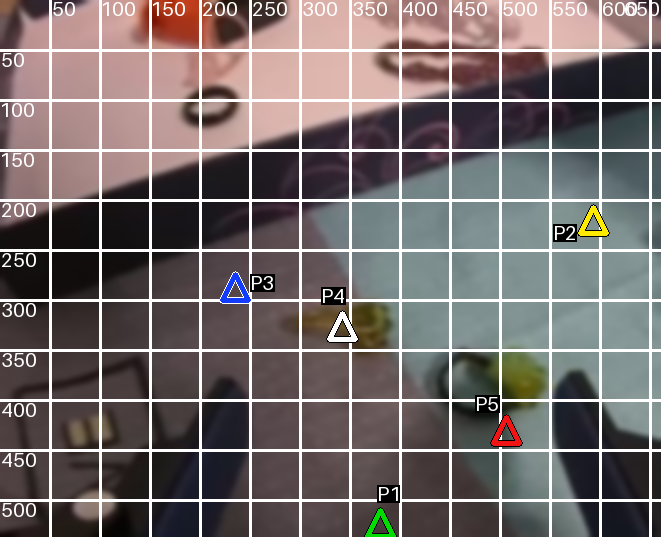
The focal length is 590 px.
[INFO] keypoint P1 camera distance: 123mm
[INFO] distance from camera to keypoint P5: 136mm
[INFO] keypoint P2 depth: 178mm
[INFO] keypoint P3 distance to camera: 170mm
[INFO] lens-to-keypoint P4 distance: 157mm
